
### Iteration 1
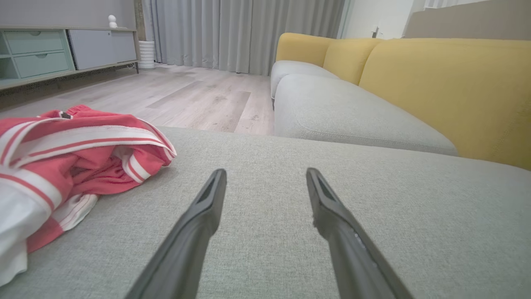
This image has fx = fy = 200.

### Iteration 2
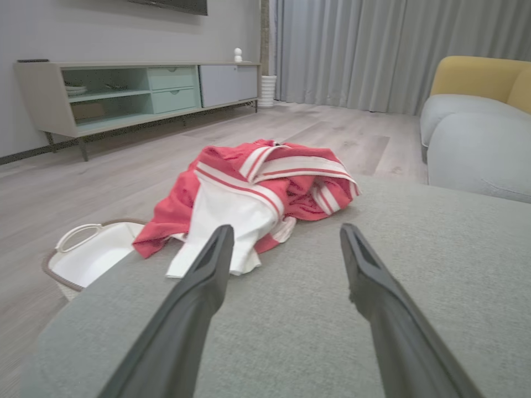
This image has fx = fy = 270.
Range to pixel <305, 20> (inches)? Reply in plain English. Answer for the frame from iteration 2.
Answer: Pixel <305, 20> sits about 136.5 inches away.
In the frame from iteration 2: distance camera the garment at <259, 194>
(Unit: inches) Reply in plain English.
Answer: It's about 11.1 inches away.
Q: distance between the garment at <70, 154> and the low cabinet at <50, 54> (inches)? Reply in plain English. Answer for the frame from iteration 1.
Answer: That's roughly 80.3 inches.
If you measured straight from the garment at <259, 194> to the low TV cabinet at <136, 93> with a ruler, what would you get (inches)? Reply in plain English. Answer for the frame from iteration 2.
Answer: About 73.3 inches apart.
